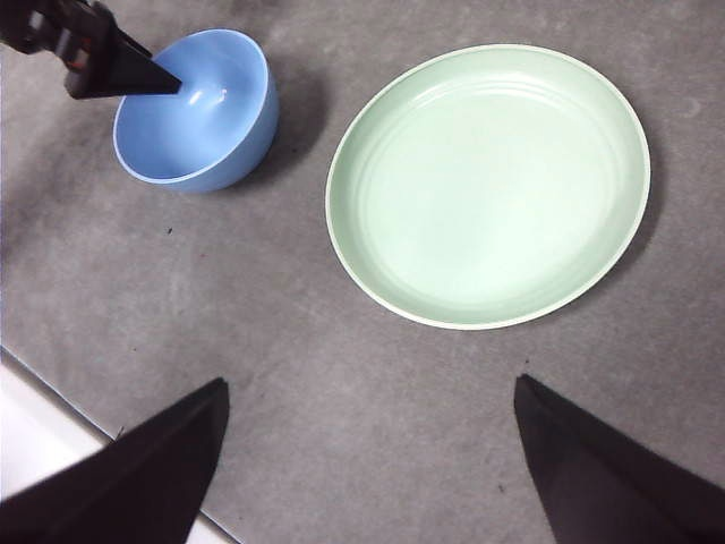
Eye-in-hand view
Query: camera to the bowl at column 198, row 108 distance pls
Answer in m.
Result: 0.435 metres.
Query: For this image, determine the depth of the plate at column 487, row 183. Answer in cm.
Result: 34.2 centimetres.
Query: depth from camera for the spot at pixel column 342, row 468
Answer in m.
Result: 0.313 metres.
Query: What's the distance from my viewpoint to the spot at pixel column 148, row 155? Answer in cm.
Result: 40.1 centimetres.
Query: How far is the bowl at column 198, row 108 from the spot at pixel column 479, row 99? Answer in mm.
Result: 235 millimetres.
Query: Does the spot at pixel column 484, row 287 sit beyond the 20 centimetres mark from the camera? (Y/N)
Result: Y.
